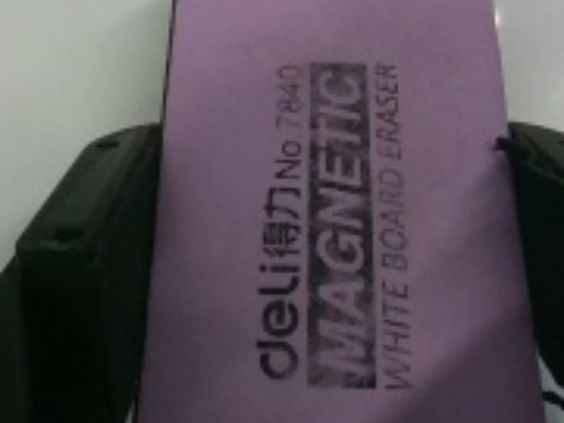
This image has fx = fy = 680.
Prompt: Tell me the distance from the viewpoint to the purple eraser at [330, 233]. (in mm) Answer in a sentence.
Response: It's roughly 85 mm from the lens.

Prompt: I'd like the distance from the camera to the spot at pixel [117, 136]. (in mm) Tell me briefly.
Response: Roughly 90 mm.

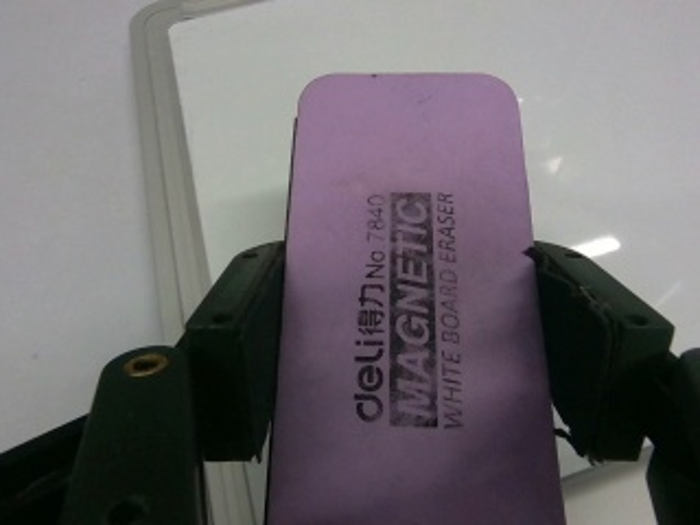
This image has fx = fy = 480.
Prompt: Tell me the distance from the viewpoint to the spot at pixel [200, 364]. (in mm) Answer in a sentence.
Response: It's roughly 68 mm from the lens.

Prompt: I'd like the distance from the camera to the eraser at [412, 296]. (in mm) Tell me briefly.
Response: Roughly 84 mm.

